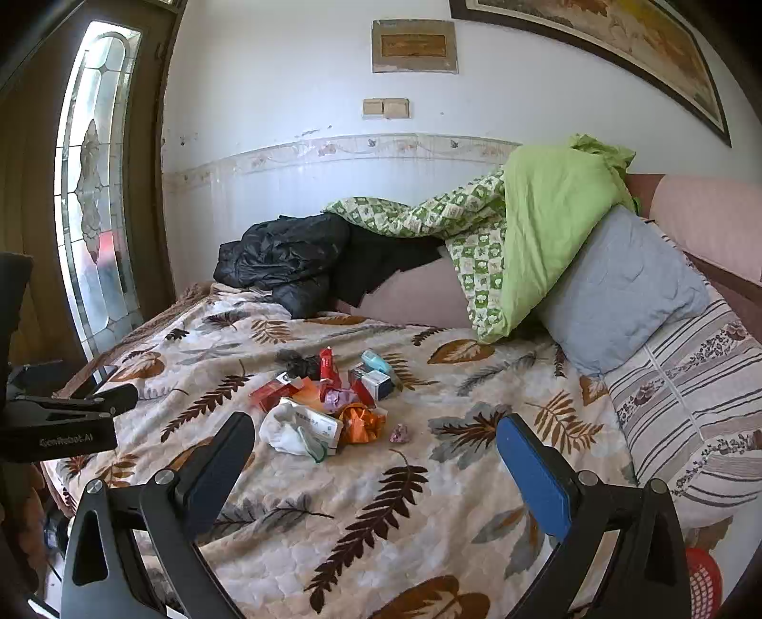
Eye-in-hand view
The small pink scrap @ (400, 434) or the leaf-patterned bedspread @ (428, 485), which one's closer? The leaf-patterned bedspread
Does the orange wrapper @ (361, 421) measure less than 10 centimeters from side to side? Yes
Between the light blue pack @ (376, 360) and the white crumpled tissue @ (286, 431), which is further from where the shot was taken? The light blue pack
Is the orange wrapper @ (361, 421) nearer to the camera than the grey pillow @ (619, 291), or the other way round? The orange wrapper
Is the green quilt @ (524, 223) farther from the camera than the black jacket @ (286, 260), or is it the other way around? The black jacket
